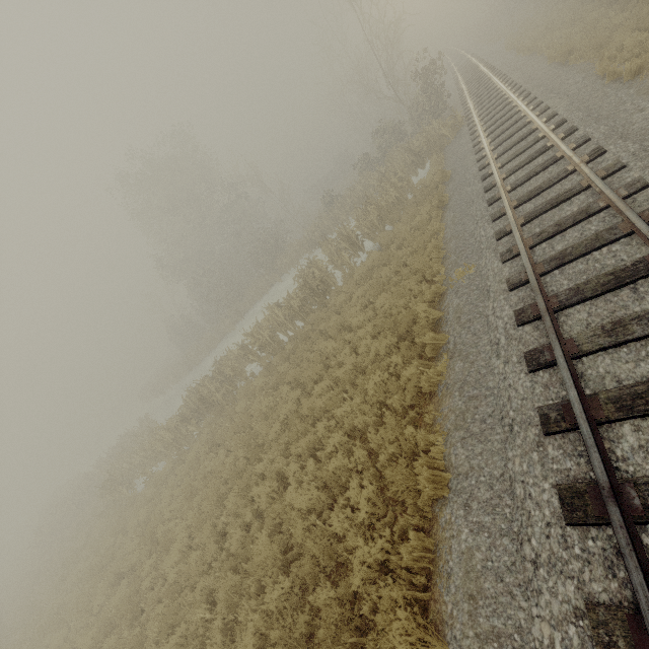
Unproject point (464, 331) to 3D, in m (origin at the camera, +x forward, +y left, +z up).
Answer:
(6.75, -2.92, -0.14)

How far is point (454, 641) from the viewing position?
11.8ft

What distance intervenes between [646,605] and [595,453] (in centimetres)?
125

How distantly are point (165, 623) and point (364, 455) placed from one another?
714 cm

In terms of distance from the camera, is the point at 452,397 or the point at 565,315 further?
the point at 452,397

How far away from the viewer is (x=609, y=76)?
30.4ft

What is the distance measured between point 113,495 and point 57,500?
25213 millimetres

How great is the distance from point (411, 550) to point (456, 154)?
53.4ft

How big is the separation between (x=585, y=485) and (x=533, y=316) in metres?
2.78

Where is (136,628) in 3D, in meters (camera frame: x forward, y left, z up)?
(8.82, 5.11, -8.26)

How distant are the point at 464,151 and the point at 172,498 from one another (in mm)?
19834

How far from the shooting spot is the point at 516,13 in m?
31.0

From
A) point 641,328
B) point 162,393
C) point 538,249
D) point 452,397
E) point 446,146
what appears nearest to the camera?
point 641,328

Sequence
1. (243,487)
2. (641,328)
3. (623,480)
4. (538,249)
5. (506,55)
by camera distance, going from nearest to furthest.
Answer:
1. (623,480)
2. (641,328)
3. (538,249)
4. (243,487)
5. (506,55)

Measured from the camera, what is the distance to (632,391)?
3.68m

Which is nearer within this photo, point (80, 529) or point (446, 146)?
point (446, 146)

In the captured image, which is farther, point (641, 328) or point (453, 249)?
point (453, 249)

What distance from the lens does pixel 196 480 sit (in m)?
13.4

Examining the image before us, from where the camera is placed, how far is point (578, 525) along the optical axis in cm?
329

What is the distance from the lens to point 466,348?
6.37 m

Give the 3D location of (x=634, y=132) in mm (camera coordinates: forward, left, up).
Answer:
(6965, -6649, 4124)

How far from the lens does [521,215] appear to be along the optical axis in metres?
7.63

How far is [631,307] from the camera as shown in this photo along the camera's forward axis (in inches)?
172
